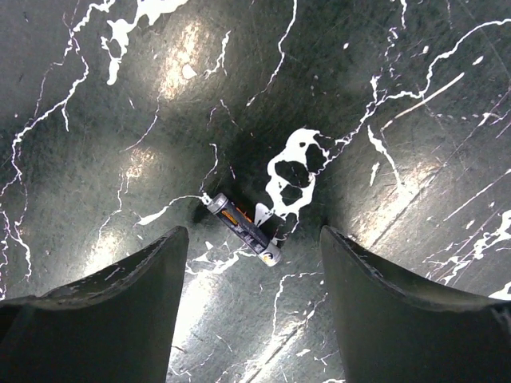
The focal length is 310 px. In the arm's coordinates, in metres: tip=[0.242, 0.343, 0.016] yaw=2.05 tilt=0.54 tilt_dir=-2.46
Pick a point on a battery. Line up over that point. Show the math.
Battery: at (220, 207)
Going straight down, the gripper lands at: (254, 235)
Error right in the image ≈ -0.015 m
Error up in the image ≈ 0.014 m
Image right, in the arm's axes = (cos(yaw), sin(yaw)) = (cos(2.05), sin(2.05)) = (-0.461, 0.887)
Image up, in the arm's axes = (-sin(yaw), cos(yaw)) = (-0.887, -0.461)
Move = error right · image right + error up · image up = -0.015 · (-0.461, 0.887) + 0.014 · (-0.887, -0.461) = (-0.006, -0.020) m
Goal = tip + move = (0.242, 0.343) + (-0.006, -0.020) = (0.236, 0.323) m
Length of the move = √((-0.006)² + (-0.020)²) = 0.021 m
Already lined up (within 0.02 m)? 0.021 ≥ 0.02, so no
